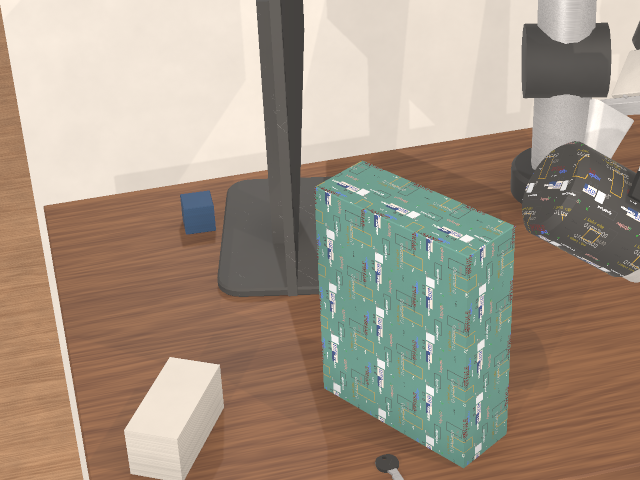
Q: What is the distance between the camera and the monitor at [249, 199]? Round it.
A: 1.5 m
Q: Where along the depth axis is the box at [415, 309], counting from the camera? Round it.
A: 1.1 m
Q: Distance from camera to the key at [388, 465]: does it exceed 0.71 m?
A: yes
